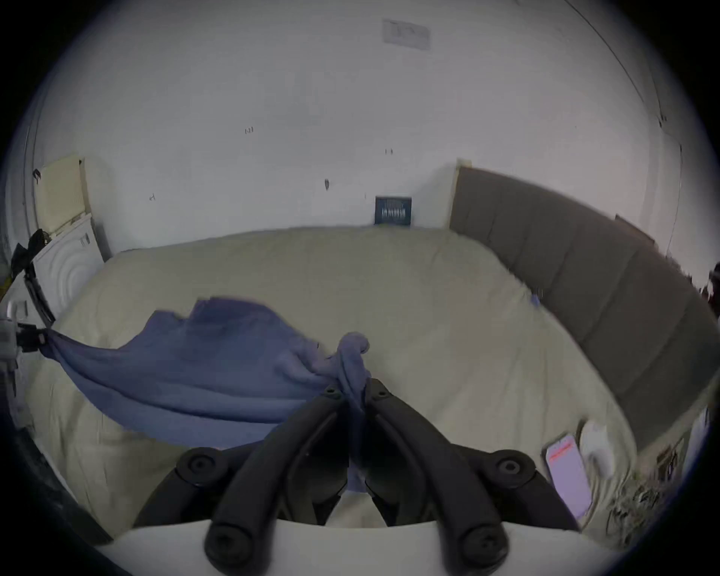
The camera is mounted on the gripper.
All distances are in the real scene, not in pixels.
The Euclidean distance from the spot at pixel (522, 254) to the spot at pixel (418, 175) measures 60.7 cm.
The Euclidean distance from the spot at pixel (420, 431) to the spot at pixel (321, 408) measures 4.0 cm.
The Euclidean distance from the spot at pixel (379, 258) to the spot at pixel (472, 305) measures 30.8 cm.
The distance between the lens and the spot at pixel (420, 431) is 6.1 cm.
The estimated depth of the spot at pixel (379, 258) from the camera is 63.3 cm.
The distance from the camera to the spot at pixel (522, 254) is 48.8 cm.
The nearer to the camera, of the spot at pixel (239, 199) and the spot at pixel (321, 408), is the spot at pixel (321, 408).
